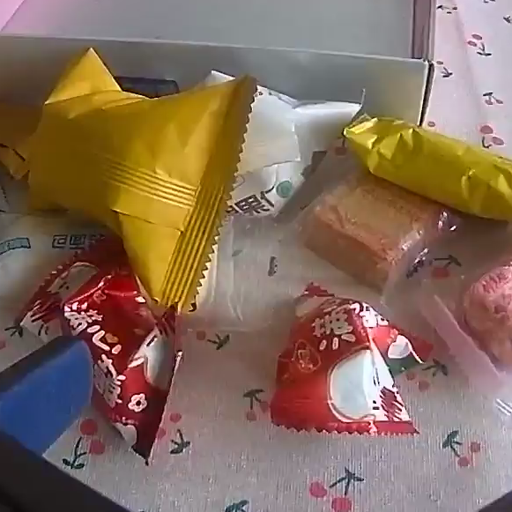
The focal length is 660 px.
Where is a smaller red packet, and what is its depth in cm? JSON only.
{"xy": [331, 369], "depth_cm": 18.1}
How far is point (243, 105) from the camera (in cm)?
18.6
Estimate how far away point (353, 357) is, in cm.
18.2
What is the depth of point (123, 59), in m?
0.28
